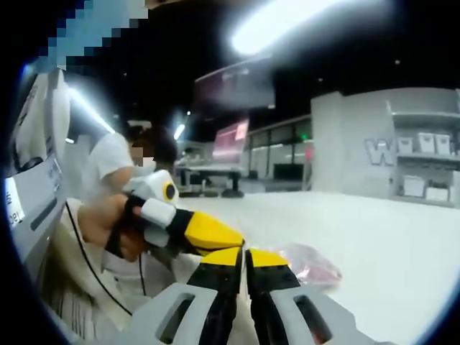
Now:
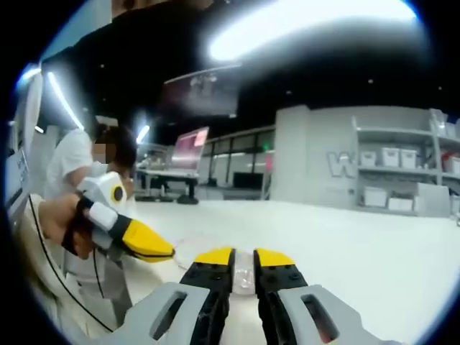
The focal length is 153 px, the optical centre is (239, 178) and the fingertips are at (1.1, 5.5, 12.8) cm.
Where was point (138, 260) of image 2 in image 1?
[195, 257]
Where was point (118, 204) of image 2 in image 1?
[170, 200]
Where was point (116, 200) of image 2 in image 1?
[168, 197]
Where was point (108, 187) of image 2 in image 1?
[159, 184]
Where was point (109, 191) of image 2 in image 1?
[161, 188]
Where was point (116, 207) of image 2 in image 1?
[171, 203]
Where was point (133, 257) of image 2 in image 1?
[190, 254]
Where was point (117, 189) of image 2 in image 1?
[169, 186]
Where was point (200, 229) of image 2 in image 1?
[246, 223]
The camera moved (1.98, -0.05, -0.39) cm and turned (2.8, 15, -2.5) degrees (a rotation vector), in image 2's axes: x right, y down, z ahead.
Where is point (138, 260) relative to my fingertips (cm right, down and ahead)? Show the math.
Same point in image 1: (195, 257)
Lens distortion: too large to triangulate
Estimated depth ~ 14.7 cm
Right of the camera ~ -13.4 cm
Down from the camera ~ 10.8 cm
Offset = (right, down, depth) - fingertips = (-13.4, 10.8, 14.7) - (1.1, 5.5, 12.8) = (-14.5, 5.3, 1.9) cm
Between the fingers? no
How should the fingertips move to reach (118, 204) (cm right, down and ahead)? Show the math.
Same point in image 1: (170, 200)
Lens distortion: too large to triangulate
Estimated depth ~ 17.9 cm
Right of the camera ~ -18.8 cm
Down from the camera ~ 4.0 cm
Offset = (right, down, depth) - fingertips = (-18.8, 4.0, 17.9) - (1.1, 5.5, 12.8) = (-19.9, -1.5, 5.1) cm
Between the fingers? no
